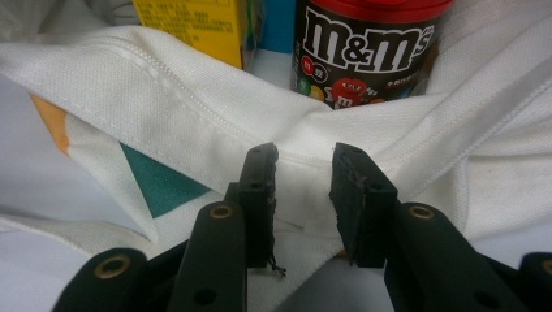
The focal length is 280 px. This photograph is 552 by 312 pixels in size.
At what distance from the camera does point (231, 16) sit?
10.6 centimetres

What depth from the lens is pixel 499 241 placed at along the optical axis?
0.113 metres

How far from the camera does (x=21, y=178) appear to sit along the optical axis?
12.8cm

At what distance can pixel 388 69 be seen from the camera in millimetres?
115

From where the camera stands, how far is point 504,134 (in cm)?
11.4

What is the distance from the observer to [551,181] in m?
0.113

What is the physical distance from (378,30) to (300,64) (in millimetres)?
39

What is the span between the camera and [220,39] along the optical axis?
0.374 ft

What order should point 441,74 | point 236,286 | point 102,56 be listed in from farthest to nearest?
point 441,74, point 102,56, point 236,286

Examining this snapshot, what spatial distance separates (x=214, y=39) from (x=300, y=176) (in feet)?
0.214

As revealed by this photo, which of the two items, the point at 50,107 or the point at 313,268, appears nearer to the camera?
the point at 313,268

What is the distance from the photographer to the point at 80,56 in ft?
0.312

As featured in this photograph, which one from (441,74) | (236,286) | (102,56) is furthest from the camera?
(441,74)

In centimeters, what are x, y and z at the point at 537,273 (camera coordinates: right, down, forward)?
(4.8, 2.2, 5.2)

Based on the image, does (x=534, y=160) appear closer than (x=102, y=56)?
No

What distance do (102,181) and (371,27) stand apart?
126 millimetres

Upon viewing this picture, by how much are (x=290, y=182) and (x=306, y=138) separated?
20mm

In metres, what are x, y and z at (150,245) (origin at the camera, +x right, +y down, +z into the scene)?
(-0.044, 0.031, 0.098)

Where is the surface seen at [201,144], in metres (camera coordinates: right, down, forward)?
(-0.028, -0.004, 0.108)

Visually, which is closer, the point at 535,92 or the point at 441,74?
the point at 535,92

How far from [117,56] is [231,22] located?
0.043 m

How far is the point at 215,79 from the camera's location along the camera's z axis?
114mm

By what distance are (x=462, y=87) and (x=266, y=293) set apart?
0.314 ft
